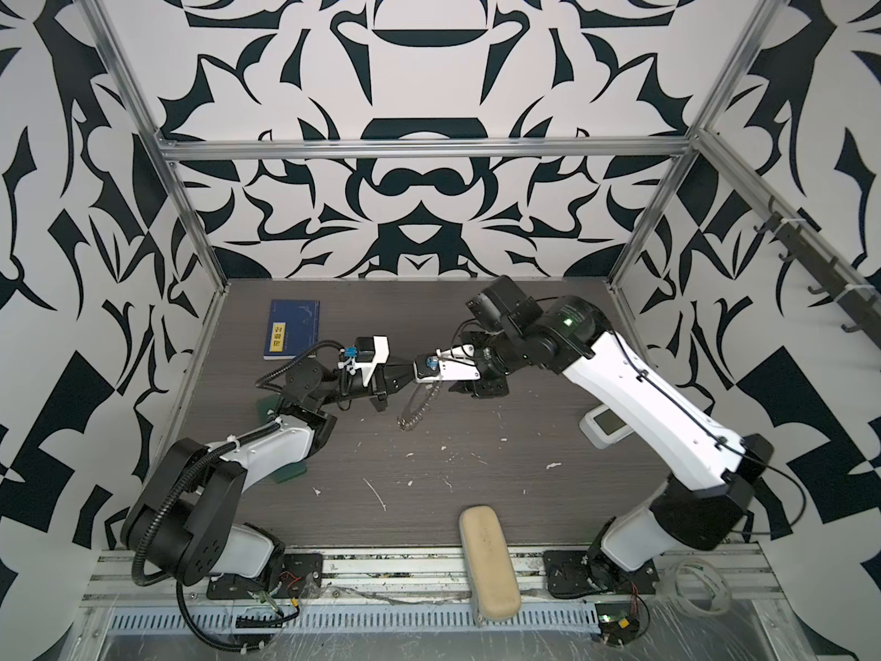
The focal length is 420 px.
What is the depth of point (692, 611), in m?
0.69
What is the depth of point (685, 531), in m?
0.46
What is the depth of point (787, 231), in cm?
69.9
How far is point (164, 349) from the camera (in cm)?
100.1
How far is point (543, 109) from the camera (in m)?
0.89
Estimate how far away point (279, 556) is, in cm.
66.4
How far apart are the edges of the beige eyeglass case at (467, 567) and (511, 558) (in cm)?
8.1
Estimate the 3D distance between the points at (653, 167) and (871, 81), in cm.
41.6
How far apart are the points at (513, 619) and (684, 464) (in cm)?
46.8
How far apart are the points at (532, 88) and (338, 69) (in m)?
0.40
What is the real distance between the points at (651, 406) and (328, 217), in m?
0.89
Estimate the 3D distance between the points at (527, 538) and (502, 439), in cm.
19.9
